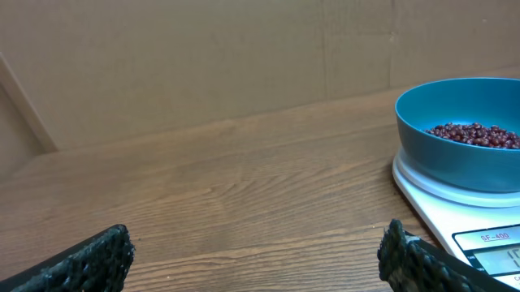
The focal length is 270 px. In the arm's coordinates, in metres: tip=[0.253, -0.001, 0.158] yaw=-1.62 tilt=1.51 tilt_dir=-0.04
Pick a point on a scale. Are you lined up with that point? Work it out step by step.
Scale: at (470, 217)
Where the gripper would land if lowered straight down: below the image
Error right in the image ≈ 0.184 m
Error up in the image ≈ 0.123 m
Image right, in the arm's axes = (cos(yaw), sin(yaw)) = (cos(-1.62), sin(-1.62)) = (-0.049, -0.999)
Image up, in the arm's axes = (-sin(yaw), cos(yaw)) = (0.999, -0.049)
Move = error right * image right + error up * image up = 0.184 * (-0.049, -0.999) + 0.123 * (0.999, -0.049) = (0.114, -0.190) m
Goal = tip + move = (0.253, -0.001) + (0.114, -0.190) = (0.367, -0.191) m
Length of the move = sqrt(0.114^2 + (-0.190)^2) = 0.222 m
Lined up (within 0.02 m)? 0.222 >= 0.02, so no
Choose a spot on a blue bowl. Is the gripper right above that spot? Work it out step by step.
Blue bowl: at (465, 100)
Where the gripper would land if lowered straight down: below the image
Error right in the image ≈ 0.254 m
Error up in the image ≈ 0.259 m
Image right, in the arm's axes = (cos(yaw), sin(yaw)) = (cos(-1.62), sin(-1.62)) = (-0.049, -0.999)
Image up, in the arm's axes = (-sin(yaw), cos(yaw)) = (0.999, -0.049)
Move = error right * image right + error up * image up = 0.254 * (-0.049, -0.999) + 0.259 * (0.999, -0.049) = (0.246, -0.266) m
Goal = tip + move = (0.253, -0.001) + (0.246, -0.266) = (0.499, -0.267) m
Length of the move = sqrt(0.246^2 + (-0.266)^2) = 0.362 m
Lined up (within 0.02 m)? 0.362 >= 0.02, so no
